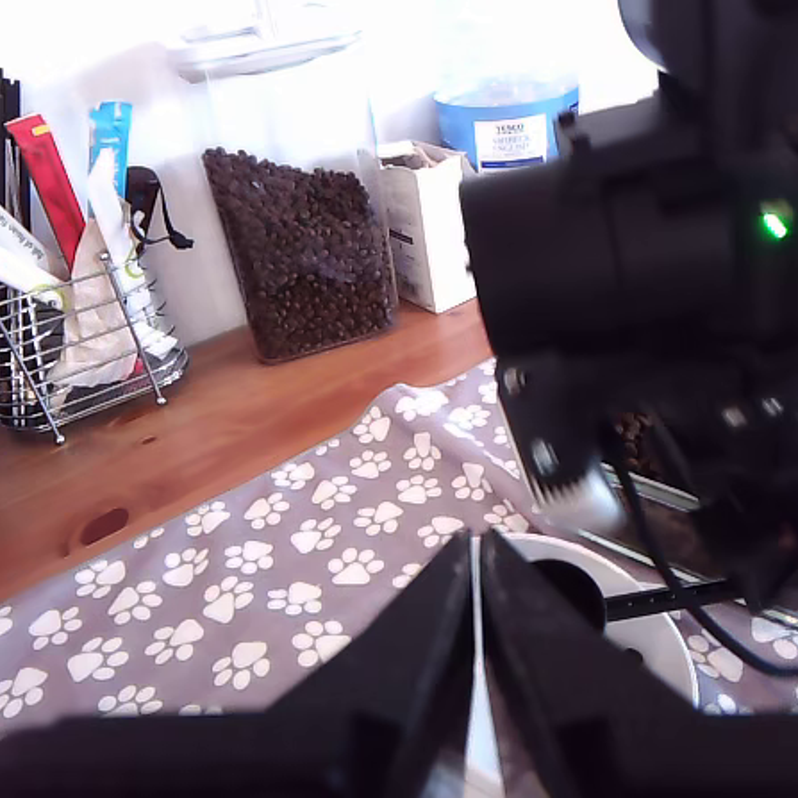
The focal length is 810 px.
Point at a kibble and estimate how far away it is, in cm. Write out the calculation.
Location: (306, 236)
Endpoints: (284, 165), (336, 345)
Span in pixels = √((336 − 284)² + (345 − 165)²) = 187 px
Actual span ≈ 17.2 cm
Distance = focal length × actual span ÷ span in pixels = 810 × 17.2 ÷ 187 = 74.5 cm
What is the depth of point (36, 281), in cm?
61.8
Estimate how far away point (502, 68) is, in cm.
84.2
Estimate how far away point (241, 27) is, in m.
0.631
